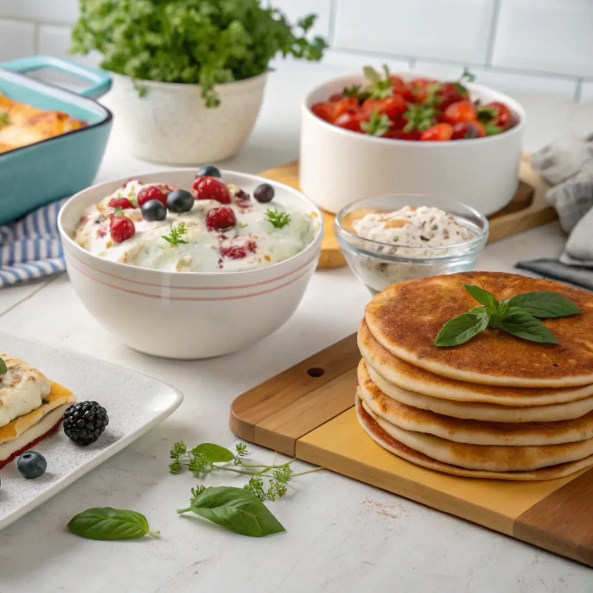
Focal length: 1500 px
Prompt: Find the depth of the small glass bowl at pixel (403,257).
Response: It's roughly 37 inches from the lens.

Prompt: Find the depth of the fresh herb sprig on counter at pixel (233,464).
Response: It's roughly 32 inches from the lens.

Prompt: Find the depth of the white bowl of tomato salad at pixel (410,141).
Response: It's roughly 41 inches from the lens.

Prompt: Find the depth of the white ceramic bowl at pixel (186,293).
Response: It's roughly 34 inches from the lens.

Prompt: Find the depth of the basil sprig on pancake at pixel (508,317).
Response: It's roughly 32 inches from the lens.

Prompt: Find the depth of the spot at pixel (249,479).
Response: It's roughly 32 inches from the lens.

